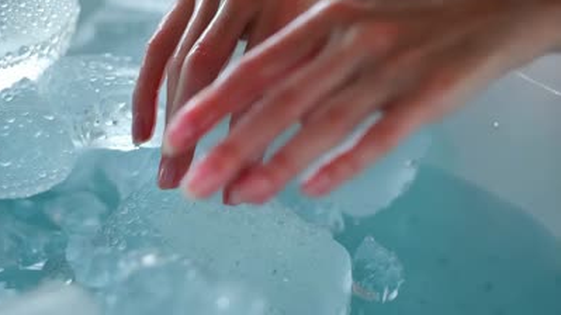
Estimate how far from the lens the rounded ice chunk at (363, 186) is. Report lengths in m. Approx. 0.535 m.
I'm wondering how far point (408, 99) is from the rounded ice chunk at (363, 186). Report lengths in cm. Approx. 17.6 cm.
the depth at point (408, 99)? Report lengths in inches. Approx. 14.2 in.
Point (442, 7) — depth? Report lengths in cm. Approx. 37.1 cm.
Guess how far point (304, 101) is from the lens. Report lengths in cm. Approx. 35.8 cm.
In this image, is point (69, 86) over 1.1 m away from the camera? Nope.
